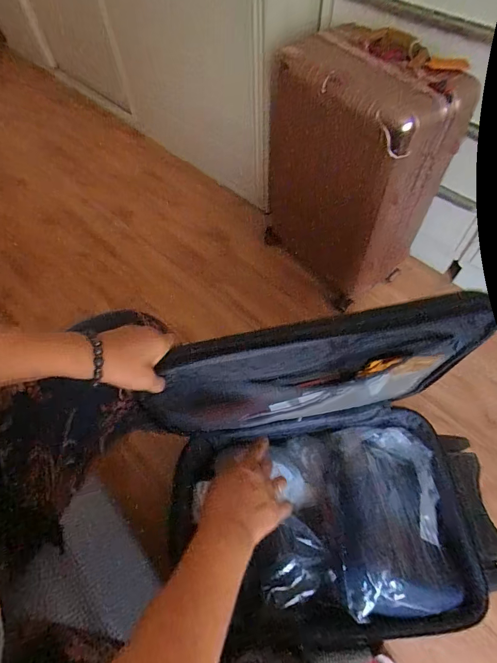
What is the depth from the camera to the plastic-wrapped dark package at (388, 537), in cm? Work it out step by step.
Edges: (363, 427), (408, 617)
True size across the line of sight ~ 34.0 cm
Size in pixels = sqrt((408 - 363)**2 + (617 - 427)**2) = 195 px
Focal length ~ 370 px
Distance = focal length * true size / size in pixels = 370 * 34.0 / 195 = 64.5 cm
